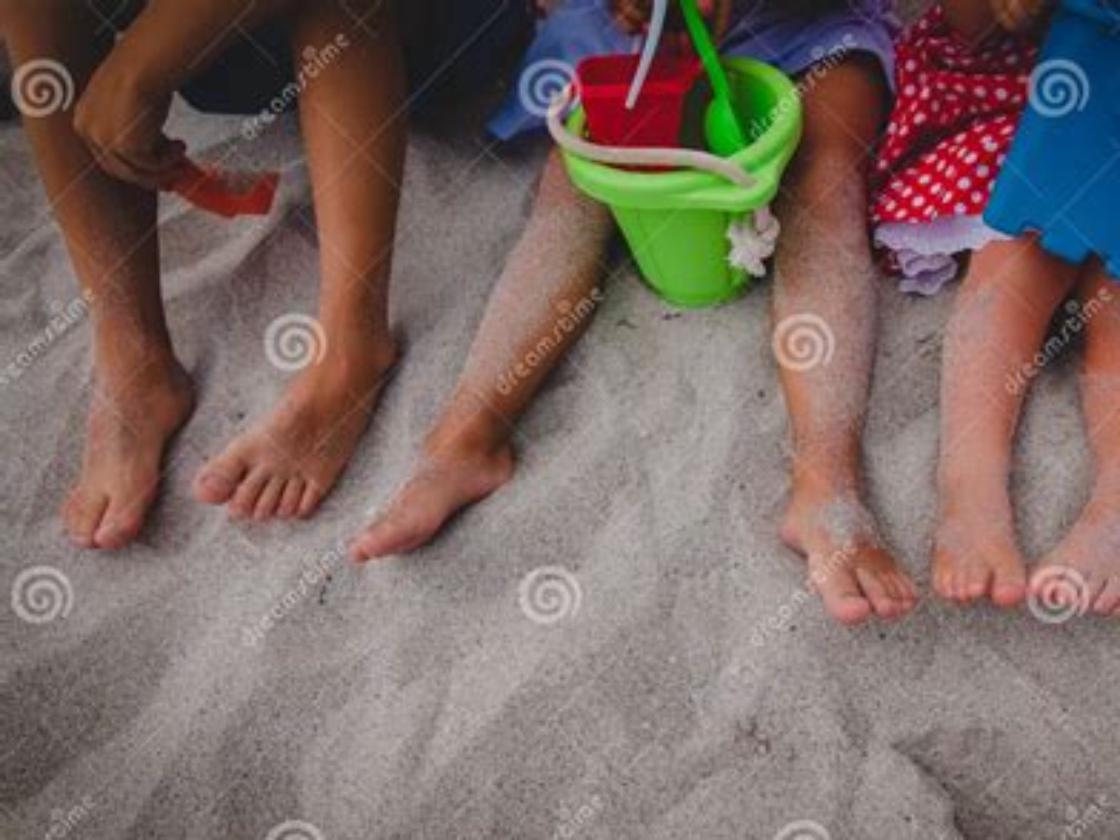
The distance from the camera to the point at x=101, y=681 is forty-six inches.
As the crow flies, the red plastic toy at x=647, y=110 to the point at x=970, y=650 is seventeen inches.
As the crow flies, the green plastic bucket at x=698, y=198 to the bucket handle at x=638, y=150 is two inches.
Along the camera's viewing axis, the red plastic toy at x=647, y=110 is forty-five inches out.
